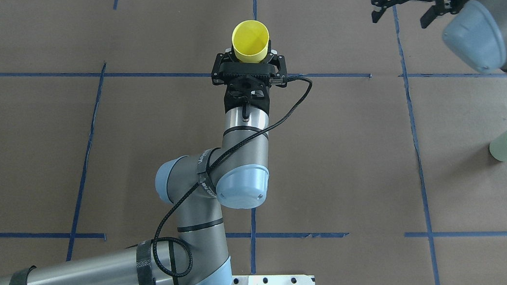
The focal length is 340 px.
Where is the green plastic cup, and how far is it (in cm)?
(501, 148), 78.2 cm
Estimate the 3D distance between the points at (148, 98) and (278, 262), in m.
0.507
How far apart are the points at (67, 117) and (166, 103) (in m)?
0.248
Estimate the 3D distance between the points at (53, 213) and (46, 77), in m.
0.358
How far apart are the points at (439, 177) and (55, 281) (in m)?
0.786
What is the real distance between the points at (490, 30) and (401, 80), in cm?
55.7
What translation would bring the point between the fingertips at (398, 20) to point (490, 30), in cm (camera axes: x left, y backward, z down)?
0.1, 23.9, 7.7
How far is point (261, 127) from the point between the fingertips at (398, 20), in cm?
30.7
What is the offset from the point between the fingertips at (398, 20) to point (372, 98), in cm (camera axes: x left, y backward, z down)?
-4.8, -28.4, 12.1
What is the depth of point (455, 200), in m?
0.789
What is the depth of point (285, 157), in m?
0.819
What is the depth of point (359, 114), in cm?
86.0
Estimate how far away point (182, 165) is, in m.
0.553
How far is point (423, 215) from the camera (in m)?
0.775
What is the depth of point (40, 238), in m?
0.745
